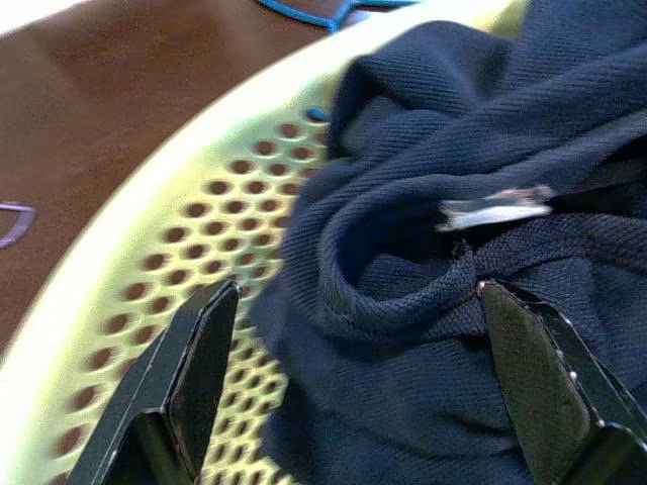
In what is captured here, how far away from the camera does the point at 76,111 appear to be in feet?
1.106

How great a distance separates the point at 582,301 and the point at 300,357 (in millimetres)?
80

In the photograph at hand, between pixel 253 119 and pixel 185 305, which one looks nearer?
pixel 185 305

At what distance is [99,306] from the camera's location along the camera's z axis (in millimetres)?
111

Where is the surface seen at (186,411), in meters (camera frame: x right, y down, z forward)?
(-0.024, 0.030, 0.072)

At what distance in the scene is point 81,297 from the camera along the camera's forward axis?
10.8 centimetres

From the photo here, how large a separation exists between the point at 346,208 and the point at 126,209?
6.4 cm

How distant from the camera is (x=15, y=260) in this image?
0.269 metres

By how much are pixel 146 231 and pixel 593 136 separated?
0.121 meters

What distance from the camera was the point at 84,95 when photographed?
13.62 inches

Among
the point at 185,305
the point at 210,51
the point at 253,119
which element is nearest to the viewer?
the point at 185,305

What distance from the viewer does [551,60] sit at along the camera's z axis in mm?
98

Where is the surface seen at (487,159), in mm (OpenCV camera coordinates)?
(42, -22, 104)

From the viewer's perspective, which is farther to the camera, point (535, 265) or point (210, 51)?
point (210, 51)

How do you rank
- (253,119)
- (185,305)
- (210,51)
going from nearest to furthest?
(185,305) → (253,119) → (210,51)

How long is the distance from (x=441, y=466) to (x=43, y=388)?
0.340 feet

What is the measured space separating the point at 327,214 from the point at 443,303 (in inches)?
1.44

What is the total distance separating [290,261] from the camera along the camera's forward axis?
0.368ft

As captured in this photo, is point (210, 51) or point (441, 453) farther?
point (210, 51)

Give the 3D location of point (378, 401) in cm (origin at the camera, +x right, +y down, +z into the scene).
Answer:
(1.5, 4.4, 11.3)

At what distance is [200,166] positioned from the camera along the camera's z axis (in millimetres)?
124

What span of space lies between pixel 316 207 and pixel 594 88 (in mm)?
70

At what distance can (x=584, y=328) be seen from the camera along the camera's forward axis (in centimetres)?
9.8
